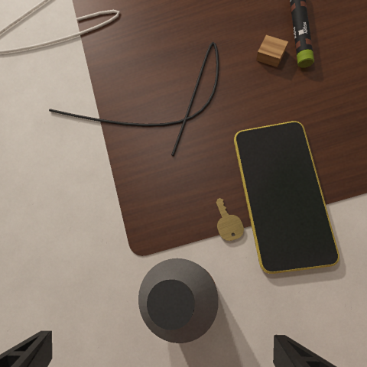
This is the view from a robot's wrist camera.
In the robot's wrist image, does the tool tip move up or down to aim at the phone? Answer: up
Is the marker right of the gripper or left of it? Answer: right
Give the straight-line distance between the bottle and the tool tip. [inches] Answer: approx. 4 in
